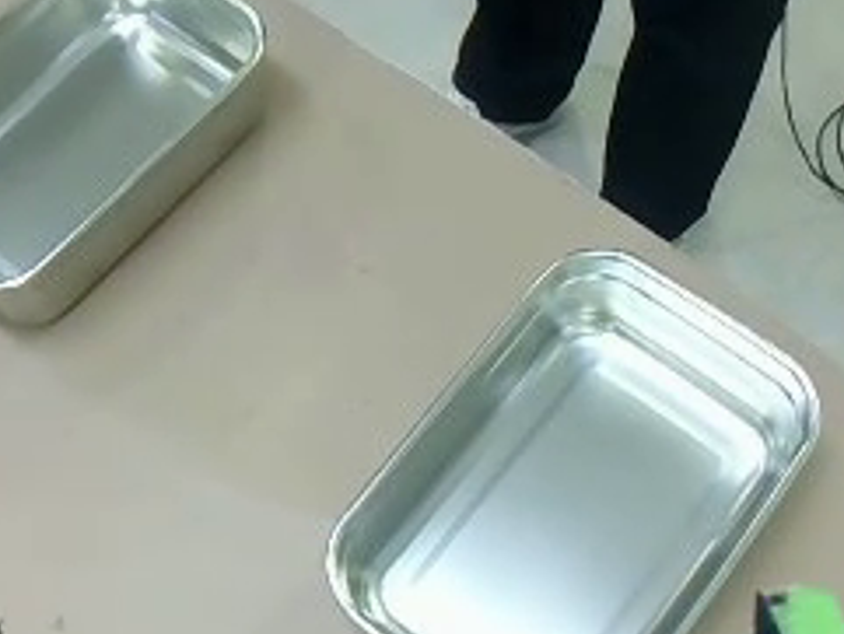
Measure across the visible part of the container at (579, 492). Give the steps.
True size ≈ 13.5 cm
Opposite edges: (446, 395), (712, 600)
Size in pixels = √((712 − 446)² + (600 − 395)²) = 336 px
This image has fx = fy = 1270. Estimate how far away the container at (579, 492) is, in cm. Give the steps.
Depth = focal length × true size ÷ size in pixels = 1270 × 13.5 ÷ 336 = 51.0 cm
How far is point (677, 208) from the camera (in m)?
1.427
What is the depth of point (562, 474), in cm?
52.8
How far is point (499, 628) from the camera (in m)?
0.504
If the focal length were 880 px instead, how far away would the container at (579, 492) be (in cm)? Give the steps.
Depth = focal length × true size ÷ size in pixels = 880 × 13.5 ÷ 336 = 35.4 cm
